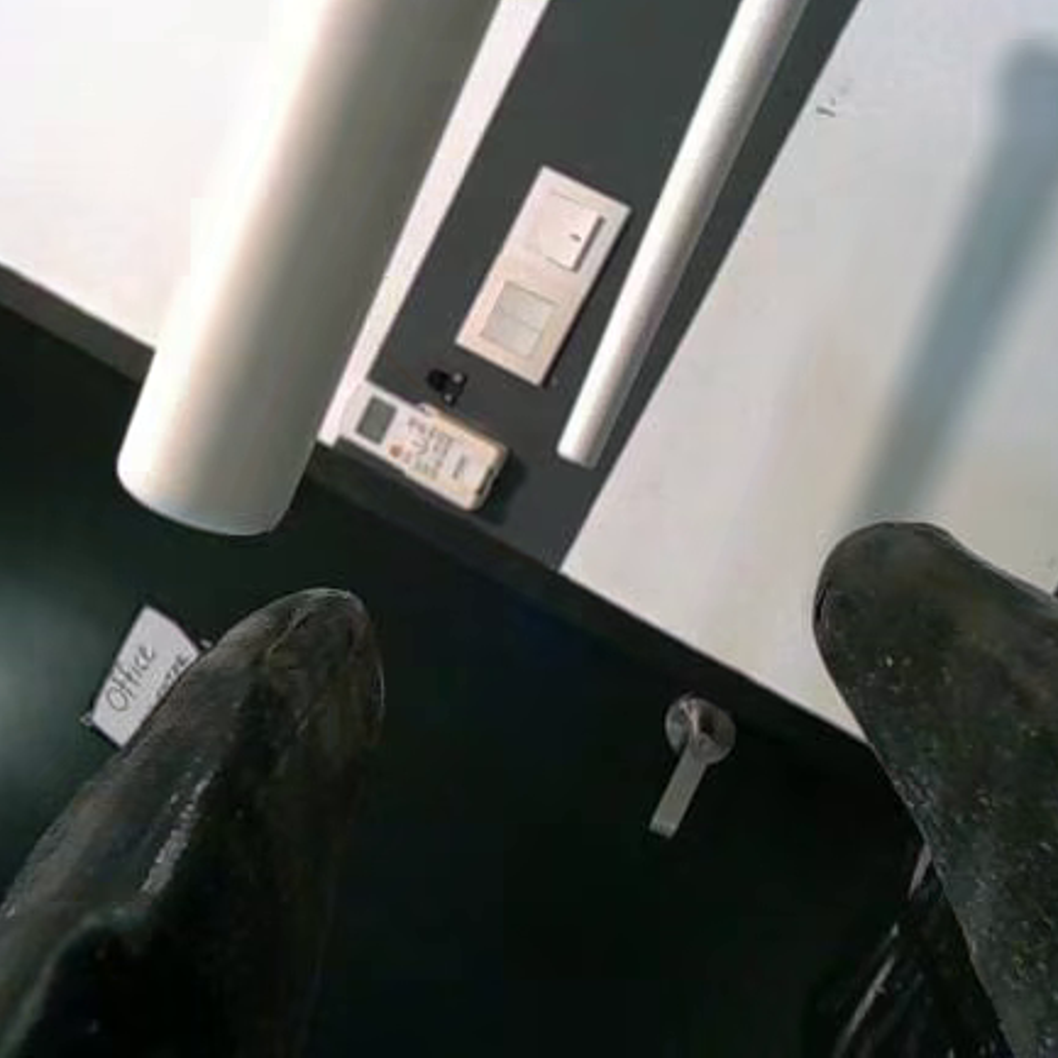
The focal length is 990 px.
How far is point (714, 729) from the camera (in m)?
0.85
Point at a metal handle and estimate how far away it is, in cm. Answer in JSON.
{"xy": [702, 729], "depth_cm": 85.1}
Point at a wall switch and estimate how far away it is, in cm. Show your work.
Pixel: (565, 228)
Edge pixels: (498, 363), (586, 188)
Span in the image = √((586 - 498)² + (363 - 188)²) = 196 px
Physical span ≈ 15.1 cm
Distance = focal length · physical span / span in the image = 990 · 15.1 / 196 = 76.3 cm
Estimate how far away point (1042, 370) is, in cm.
71.9
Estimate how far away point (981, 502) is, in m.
0.74
